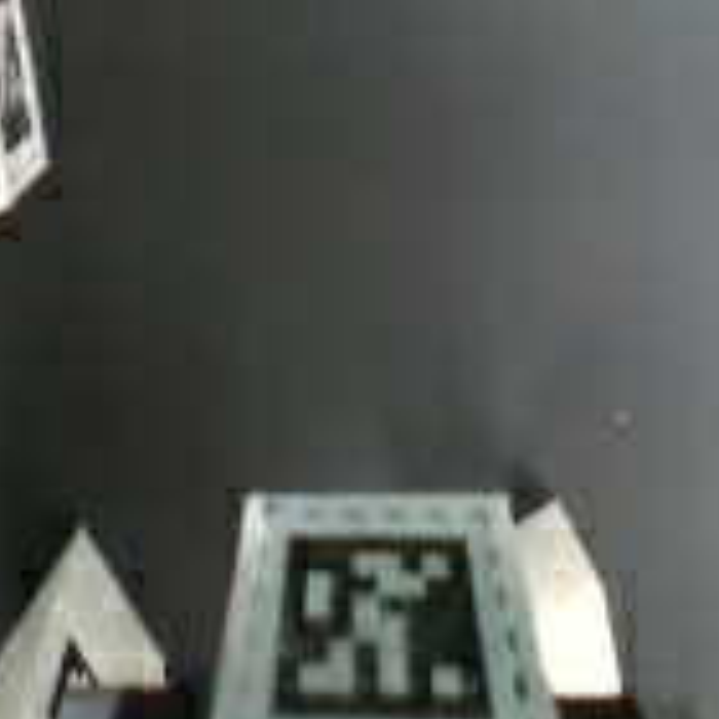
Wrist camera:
Report the depth value at point (95,69). [millimeters]
Estimated at 189 millimetres.

Distance between point (701,469) and point (249,64) please
[millimeters]
approx 133 millimetres

If I'm looking through this camera, how far away is point (249,64)? [millimeters]
192 millimetres or so.

Quick one: depth of point (89,531)? [millimeters]
207 millimetres or so.

Point (701,469) or point (38,120): which one is nearer the camera?
Should be point (38,120).

Find the depth of point (516,243). [millimeters]
It's about 207 millimetres away.

How far does the camera sit from point (23,577)? [millimeters]
Maybe 207 millimetres.

